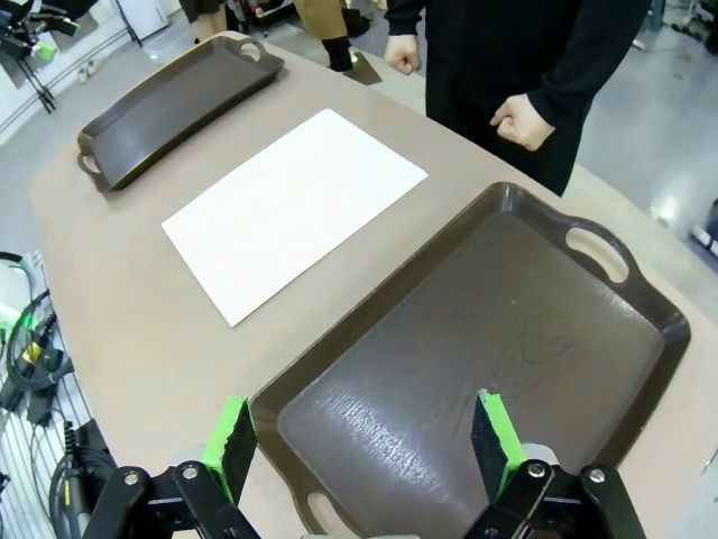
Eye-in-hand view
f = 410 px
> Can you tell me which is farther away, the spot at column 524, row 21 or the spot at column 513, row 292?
The spot at column 524, row 21
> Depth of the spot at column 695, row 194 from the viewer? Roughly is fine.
Approximately 146 centimeters
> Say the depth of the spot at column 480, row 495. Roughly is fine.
Approximately 31 centimeters
